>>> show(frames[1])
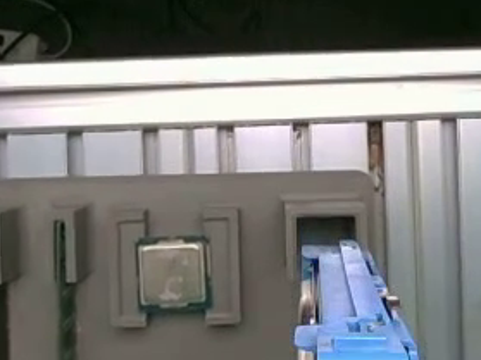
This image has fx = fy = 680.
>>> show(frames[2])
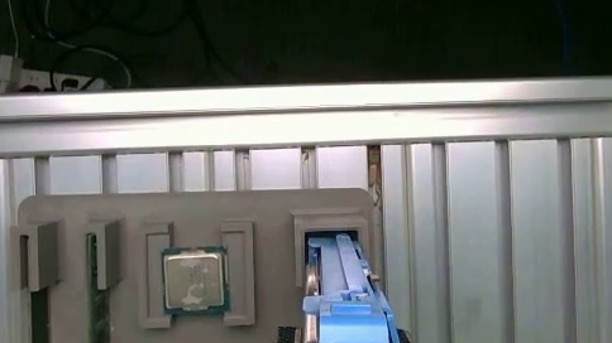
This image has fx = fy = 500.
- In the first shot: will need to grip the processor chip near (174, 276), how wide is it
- About 3.5 cm
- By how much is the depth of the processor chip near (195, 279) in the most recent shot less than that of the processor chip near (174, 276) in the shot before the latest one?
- 6.1 cm
